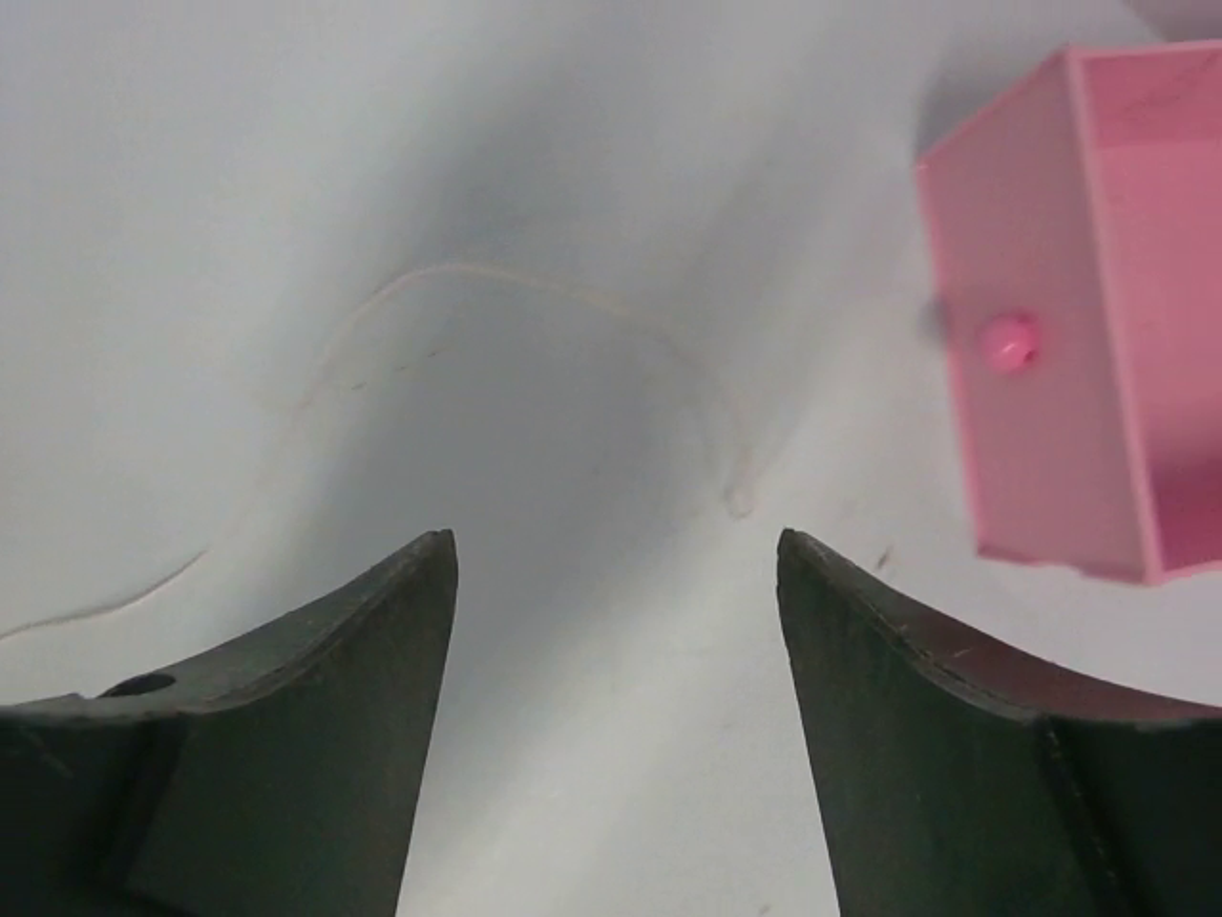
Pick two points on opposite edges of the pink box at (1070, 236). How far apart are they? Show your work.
True span ≈ 14.8 cm
Opposite edges: (1070, 48), (1070, 564)
Span in the image = 564 - 48 = 516 px
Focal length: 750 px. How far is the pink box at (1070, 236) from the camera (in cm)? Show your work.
Distance from the camera = focal length × true span / span in the image = 750 × 14.8 / 516 = 21.5 cm
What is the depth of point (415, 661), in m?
0.120
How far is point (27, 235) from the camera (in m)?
0.226
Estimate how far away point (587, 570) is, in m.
0.251
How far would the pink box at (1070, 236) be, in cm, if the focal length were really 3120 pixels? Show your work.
Distance from the camera = focal length × true span / span in the image = 3120 × 14.8 / 516 = 89.5 cm
